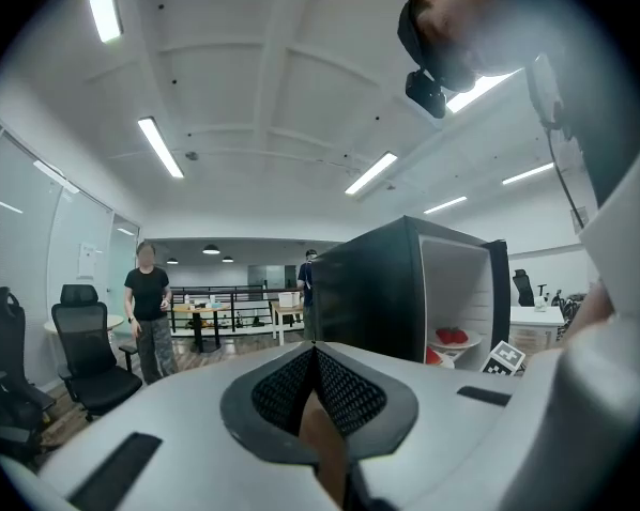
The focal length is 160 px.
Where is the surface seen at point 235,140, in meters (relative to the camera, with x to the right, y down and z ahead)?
(-1.549, -2.196, 2.485)

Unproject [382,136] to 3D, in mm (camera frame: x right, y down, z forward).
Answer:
(1191, -2247, 2589)

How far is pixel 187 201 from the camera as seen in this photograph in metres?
2.856

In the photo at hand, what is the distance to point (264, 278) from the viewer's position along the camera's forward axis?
5.041 metres

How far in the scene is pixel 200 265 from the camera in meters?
4.549

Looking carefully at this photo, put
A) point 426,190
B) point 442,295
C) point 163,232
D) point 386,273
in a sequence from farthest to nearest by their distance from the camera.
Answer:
point 426,190 → point 163,232 → point 442,295 → point 386,273

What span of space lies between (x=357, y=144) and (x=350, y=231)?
218.2 cm

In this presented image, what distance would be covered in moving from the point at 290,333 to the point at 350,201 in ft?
12.552

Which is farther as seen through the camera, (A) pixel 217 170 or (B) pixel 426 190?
(B) pixel 426 190

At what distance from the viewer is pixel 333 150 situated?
300.6cm

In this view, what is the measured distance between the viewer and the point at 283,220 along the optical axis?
370.5 cm

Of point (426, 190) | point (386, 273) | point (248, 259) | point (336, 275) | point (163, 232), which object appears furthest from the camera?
point (248, 259)

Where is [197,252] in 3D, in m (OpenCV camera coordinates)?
(-4.035, -0.122, 4.553)

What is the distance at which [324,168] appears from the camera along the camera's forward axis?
139.63 inches

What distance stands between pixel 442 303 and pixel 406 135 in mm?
3384

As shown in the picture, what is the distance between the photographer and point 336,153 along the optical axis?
10.136ft

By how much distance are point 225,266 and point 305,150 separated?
4.221 meters

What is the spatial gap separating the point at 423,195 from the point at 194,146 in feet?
18.979

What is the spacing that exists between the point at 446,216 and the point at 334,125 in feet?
14.207

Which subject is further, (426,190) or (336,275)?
(426,190)

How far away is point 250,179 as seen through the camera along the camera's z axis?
3.461 meters

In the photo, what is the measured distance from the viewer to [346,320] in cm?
31.4

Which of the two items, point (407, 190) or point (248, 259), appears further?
point (248, 259)
